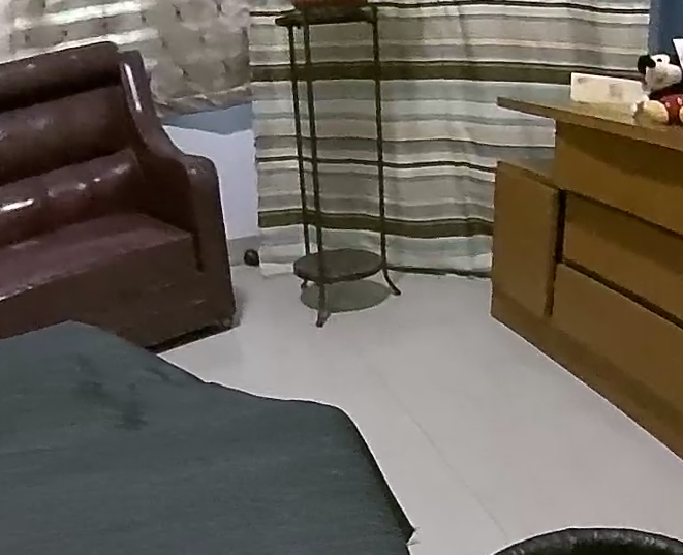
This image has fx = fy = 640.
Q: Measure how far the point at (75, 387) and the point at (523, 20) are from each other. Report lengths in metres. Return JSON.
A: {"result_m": 1.77}
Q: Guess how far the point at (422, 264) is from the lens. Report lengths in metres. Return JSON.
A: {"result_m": 2.16}
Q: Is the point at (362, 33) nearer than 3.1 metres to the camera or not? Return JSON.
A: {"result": true}
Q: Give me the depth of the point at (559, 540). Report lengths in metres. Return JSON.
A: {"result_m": 0.39}
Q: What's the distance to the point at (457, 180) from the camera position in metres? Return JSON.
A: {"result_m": 2.06}
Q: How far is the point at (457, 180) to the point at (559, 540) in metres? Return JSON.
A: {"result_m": 1.76}
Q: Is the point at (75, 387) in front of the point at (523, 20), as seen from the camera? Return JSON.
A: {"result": true}
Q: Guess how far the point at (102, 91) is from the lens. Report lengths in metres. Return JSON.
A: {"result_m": 2.04}
